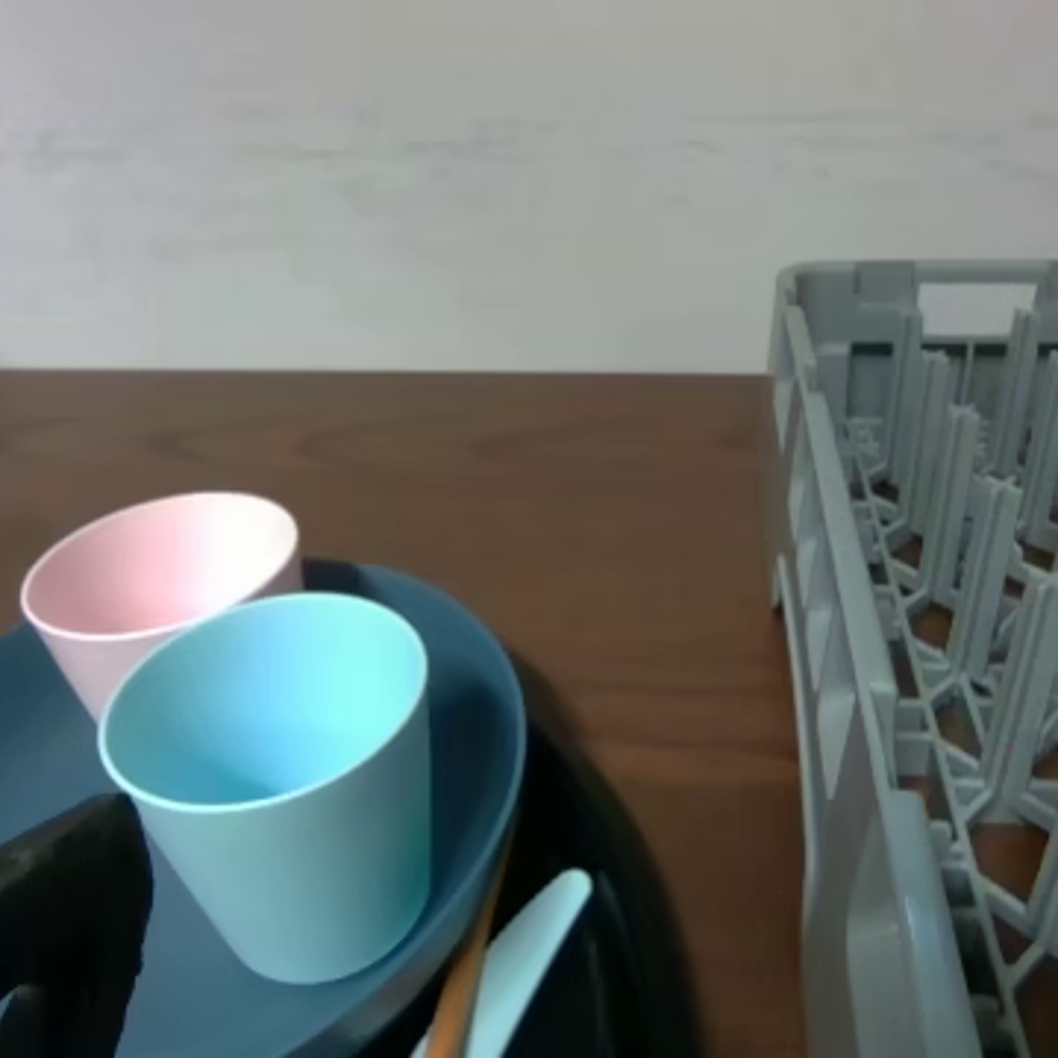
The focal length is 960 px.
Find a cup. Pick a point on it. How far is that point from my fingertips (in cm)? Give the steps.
Where the fingertips would meet: at (630, 874), depth: about 9.5 cm
Cup: at (180, 556), depth: about 29.6 cm
Ahead = object depth - fingertip depth = 29.6 - 9.5 = 20.1 cm
Right of the fingertips: about -14.1 cm
Down from the fingertips: about -2.5 cm
Total distance = sqrt(ahead^2 + right^2 + down^2) = sqrt(20.1^2 + (-14.1)^2 + (-2.5)^2) = 24.7 cm
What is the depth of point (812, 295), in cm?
47.5
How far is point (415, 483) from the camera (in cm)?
50.1
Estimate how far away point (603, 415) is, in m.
0.566
